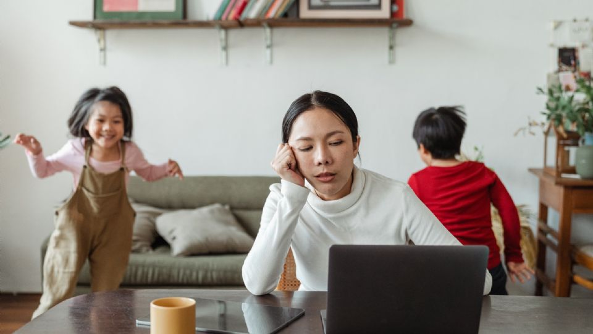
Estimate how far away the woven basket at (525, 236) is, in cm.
325.2
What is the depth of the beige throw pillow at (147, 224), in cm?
321.1
